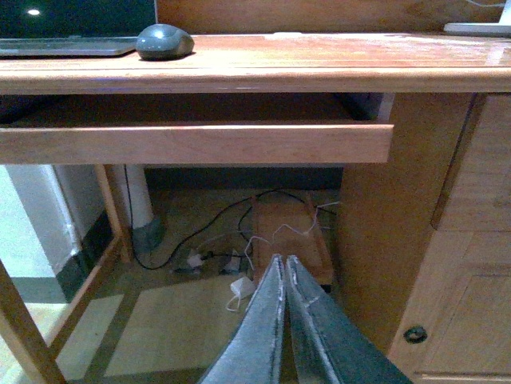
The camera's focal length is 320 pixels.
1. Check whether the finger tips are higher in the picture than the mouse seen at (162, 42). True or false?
False.
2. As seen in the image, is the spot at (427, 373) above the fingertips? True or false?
False.
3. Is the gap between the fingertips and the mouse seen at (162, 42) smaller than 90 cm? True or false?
True.
